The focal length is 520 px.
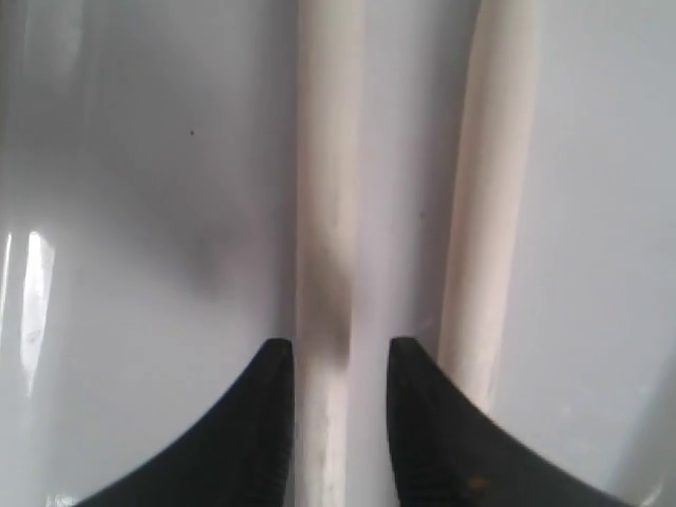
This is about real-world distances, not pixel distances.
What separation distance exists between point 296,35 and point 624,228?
0.089 m

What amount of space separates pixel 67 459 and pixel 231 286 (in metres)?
0.077

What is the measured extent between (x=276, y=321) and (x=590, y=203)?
3.26 inches

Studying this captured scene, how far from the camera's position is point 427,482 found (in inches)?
3.16

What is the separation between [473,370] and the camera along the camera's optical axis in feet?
0.425

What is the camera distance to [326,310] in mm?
127

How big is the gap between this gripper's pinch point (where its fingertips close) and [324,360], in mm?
12

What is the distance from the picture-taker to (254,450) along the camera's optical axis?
7.4 cm

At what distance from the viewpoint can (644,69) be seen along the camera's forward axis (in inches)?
4.50

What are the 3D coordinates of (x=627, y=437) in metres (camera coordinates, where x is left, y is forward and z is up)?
(-0.076, 0.136, -0.053)

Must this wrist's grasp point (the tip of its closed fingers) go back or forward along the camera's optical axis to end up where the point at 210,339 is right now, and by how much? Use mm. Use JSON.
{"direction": "forward", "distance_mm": 21}

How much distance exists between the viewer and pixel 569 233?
0.125 meters

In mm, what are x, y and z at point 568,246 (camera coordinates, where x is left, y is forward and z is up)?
(-56, 126, -3)

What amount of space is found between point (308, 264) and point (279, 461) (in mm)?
45

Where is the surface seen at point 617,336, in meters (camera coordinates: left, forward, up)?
(-0.070, 0.130, -0.026)

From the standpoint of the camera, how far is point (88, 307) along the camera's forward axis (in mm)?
142

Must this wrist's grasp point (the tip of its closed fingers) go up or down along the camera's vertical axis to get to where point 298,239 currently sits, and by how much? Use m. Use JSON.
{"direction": "up", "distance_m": 0.032}

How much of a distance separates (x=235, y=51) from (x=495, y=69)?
5.9 centimetres

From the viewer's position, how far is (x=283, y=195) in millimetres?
129

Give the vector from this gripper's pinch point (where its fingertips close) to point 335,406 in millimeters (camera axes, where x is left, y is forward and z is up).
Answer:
(2, 14, -11)

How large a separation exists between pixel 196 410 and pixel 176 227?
0.053 meters

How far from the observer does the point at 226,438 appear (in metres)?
0.077
